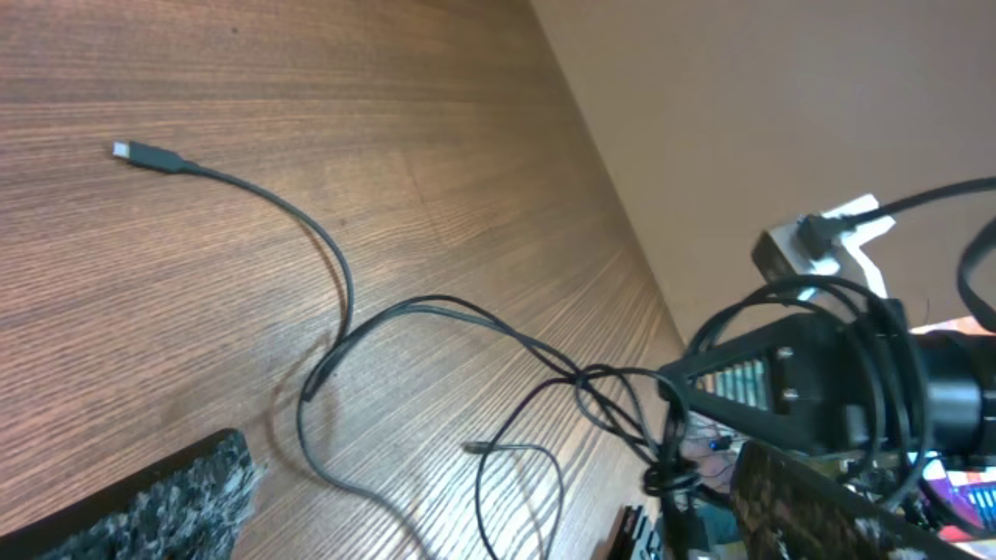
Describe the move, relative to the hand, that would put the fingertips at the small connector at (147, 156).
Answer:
192 mm left, 13 mm up, 203 mm forward.
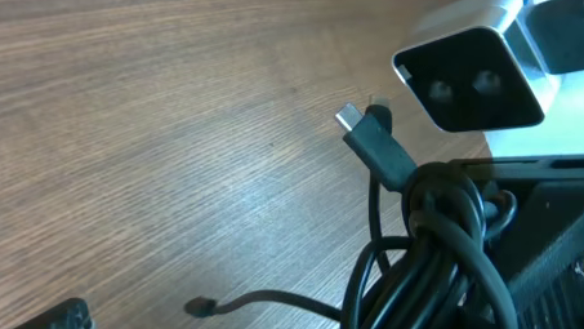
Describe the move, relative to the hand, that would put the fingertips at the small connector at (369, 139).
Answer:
30 mm right, 25 mm up, 50 mm forward.
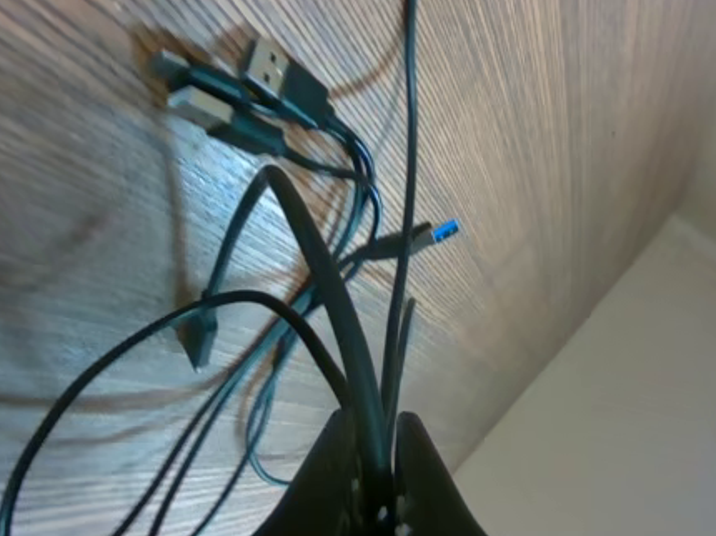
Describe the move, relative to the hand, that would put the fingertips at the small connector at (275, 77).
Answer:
29 mm left, 48 mm up, 88 mm forward.
